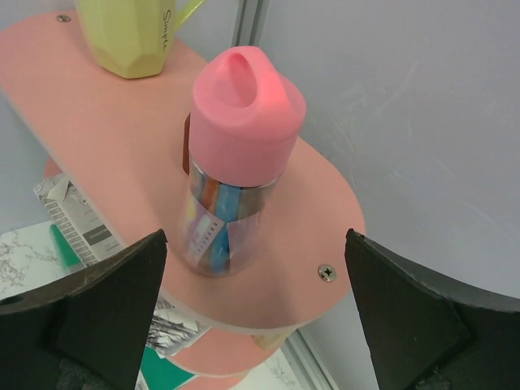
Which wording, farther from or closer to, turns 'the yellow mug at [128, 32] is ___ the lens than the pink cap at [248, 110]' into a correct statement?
farther from

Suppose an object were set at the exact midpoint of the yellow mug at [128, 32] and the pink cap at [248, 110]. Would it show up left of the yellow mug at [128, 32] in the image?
no

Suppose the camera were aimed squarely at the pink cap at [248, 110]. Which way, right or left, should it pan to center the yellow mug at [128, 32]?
left

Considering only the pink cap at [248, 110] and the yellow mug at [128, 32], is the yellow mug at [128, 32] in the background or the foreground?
the background

